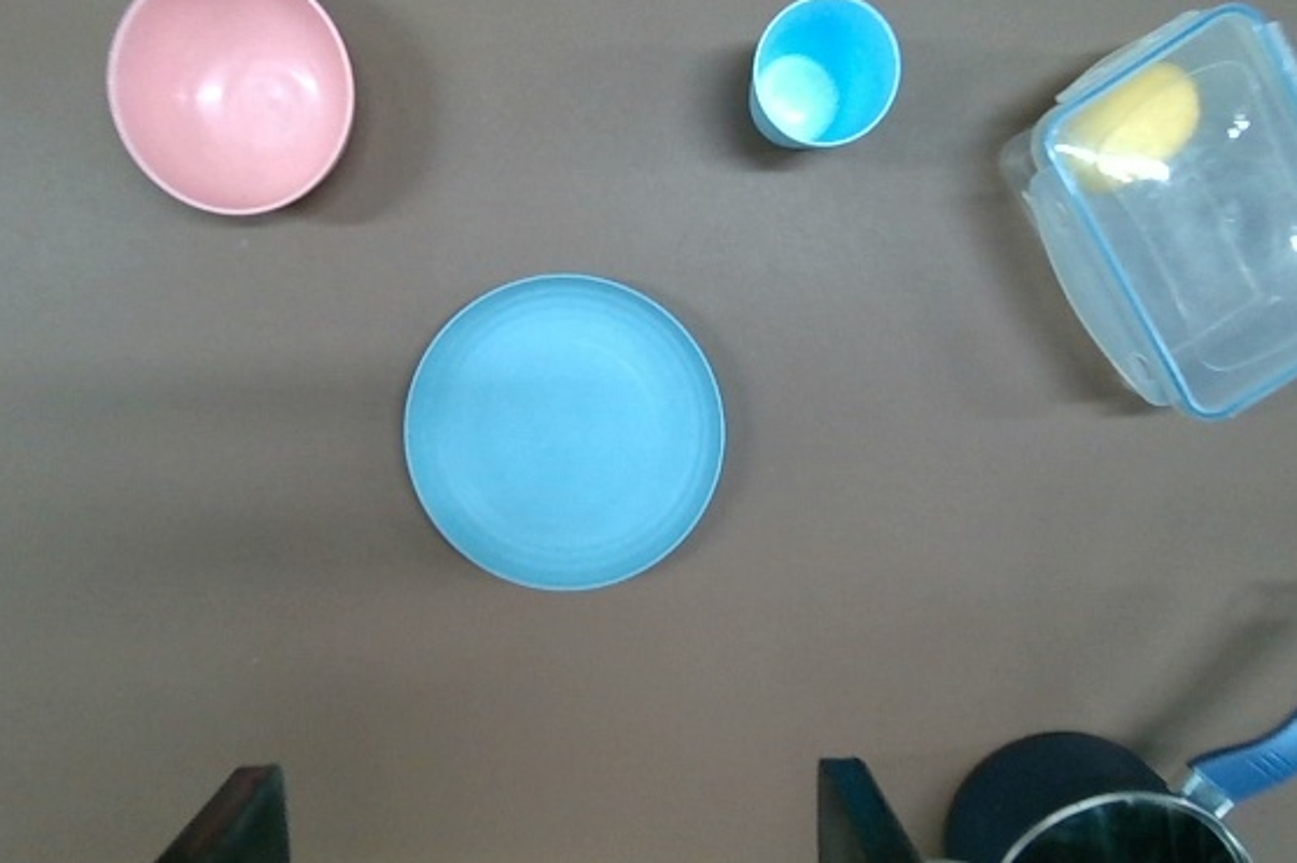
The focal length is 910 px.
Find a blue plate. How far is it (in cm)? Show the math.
Position in the image: (565, 407)
Endpoints: (404, 432), (724, 432)
Apparent size = 724 − 404 = 320 px
True size ≈ 20.2 cm
Distance = focal length × true size ÷ apparent size = 910 × 20.2 ÷ 320 = 57.4 cm
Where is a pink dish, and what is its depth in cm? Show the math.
Position in the image: (227, 73)
Endpoints: (108, 86), (353, 86)
Apparent size = 353 − 108 = 245 px
True size ≈ 13.1 cm
Distance = focal length × true size ÷ apparent size = 910 × 13.1 ÷ 245 = 48.7 cm
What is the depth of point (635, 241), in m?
0.561
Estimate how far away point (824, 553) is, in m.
0.598
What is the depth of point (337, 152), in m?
0.509
